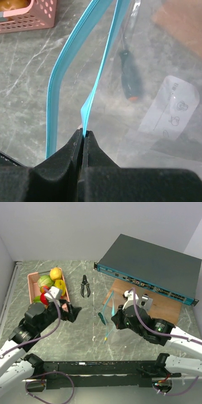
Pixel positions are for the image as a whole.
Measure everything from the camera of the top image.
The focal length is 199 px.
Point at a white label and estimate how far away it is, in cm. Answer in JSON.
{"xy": [168, 107], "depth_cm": 31.5}
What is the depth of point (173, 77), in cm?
31.8
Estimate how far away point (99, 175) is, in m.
0.032
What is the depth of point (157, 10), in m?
0.327
